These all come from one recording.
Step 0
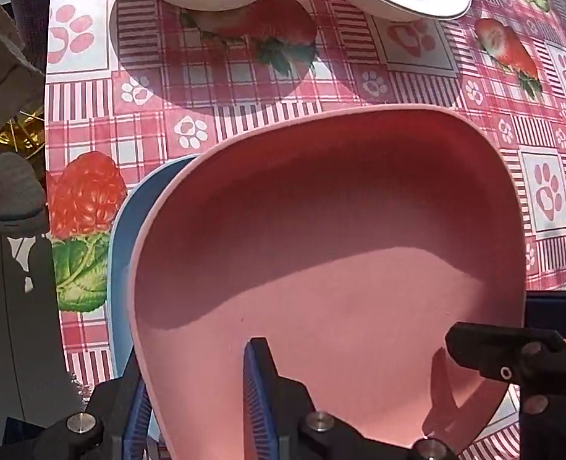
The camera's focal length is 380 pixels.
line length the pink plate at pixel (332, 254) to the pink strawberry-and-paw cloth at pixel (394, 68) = 185 millimeters.
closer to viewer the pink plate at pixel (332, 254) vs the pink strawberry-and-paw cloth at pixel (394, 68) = The pink plate.
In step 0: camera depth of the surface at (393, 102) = 257 millimeters.
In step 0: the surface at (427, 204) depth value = 160 millimeters.
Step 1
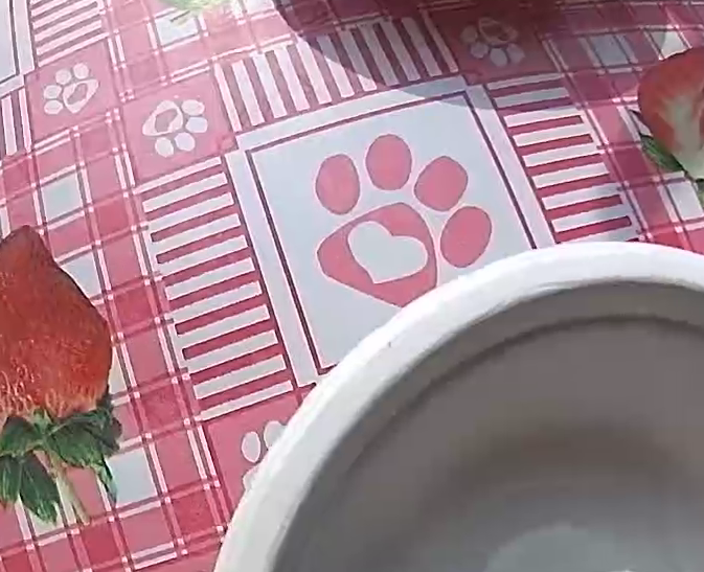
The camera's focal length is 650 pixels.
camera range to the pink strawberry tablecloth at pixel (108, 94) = 212 millimeters.
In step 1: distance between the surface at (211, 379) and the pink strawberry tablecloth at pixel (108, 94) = 111 millimeters.
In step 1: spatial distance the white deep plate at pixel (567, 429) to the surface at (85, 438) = 138 millimeters.
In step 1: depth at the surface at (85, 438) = 180 millimeters.
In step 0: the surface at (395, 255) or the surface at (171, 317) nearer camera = The surface at (171, 317).
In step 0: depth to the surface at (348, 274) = 153 millimeters.
